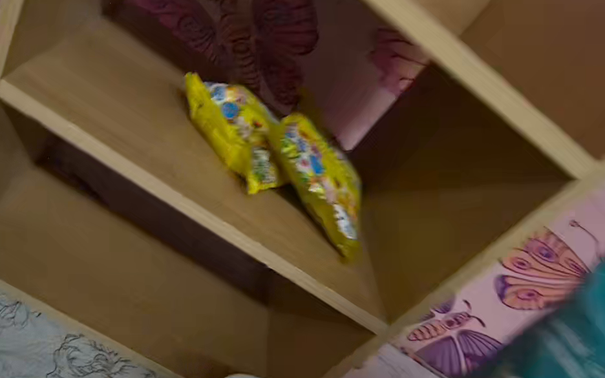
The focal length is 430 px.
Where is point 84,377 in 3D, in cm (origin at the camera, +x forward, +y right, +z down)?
(31.5, -17.7, 14.3)

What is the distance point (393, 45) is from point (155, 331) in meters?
0.381

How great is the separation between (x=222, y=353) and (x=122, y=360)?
99 mm

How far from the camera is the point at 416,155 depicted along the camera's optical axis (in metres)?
0.418

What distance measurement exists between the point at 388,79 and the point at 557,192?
0.285m

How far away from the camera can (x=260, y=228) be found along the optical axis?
303 mm

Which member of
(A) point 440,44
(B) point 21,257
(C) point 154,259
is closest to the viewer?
(A) point 440,44

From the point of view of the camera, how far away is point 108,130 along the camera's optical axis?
0.870 ft

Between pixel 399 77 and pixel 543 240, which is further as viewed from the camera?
pixel 543 240

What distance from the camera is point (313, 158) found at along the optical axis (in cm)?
33.8

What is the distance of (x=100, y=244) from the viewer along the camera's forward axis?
0.398 metres

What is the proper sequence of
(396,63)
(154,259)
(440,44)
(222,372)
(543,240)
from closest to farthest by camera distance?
(440,44) < (222,372) < (154,259) < (396,63) < (543,240)

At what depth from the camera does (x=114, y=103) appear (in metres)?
0.292

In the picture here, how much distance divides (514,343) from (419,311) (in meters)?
0.111

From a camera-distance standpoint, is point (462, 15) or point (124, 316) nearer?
point (124, 316)

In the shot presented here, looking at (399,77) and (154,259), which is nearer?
(154,259)

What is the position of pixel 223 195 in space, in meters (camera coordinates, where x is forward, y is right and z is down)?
(0.302, -0.058, 0.005)

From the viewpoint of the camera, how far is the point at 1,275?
304 millimetres

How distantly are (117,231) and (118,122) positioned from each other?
0.183 metres

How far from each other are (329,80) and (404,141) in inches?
5.39

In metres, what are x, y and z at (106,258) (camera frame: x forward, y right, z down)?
(0.390, -0.191, 0.062)

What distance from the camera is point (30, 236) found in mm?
348

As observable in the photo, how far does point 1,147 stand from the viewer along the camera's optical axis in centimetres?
29.5
